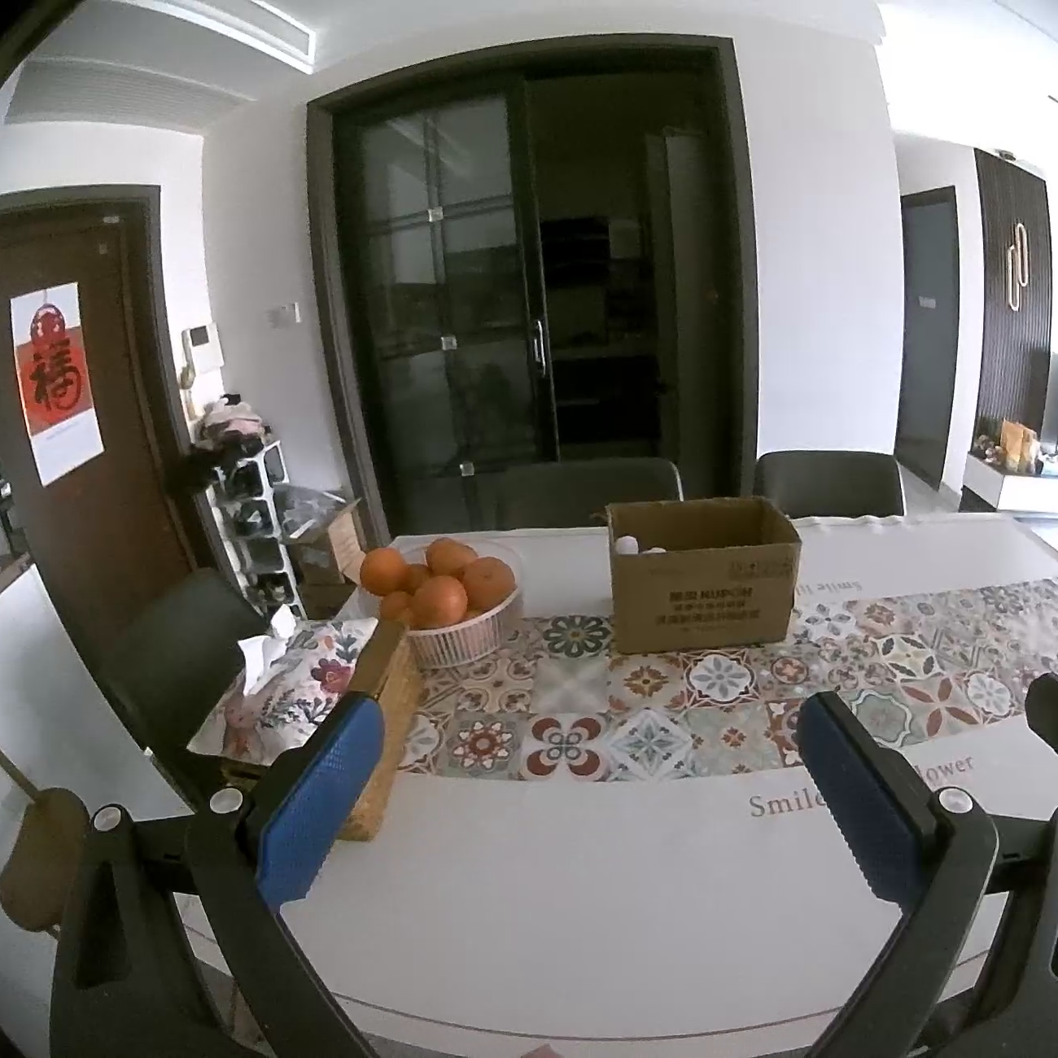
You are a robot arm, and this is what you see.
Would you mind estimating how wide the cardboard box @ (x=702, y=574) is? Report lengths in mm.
233
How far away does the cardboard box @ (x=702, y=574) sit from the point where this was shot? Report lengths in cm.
58.3
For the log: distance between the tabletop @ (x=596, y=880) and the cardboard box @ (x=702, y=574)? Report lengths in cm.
35.9
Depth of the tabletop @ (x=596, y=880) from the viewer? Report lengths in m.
0.375
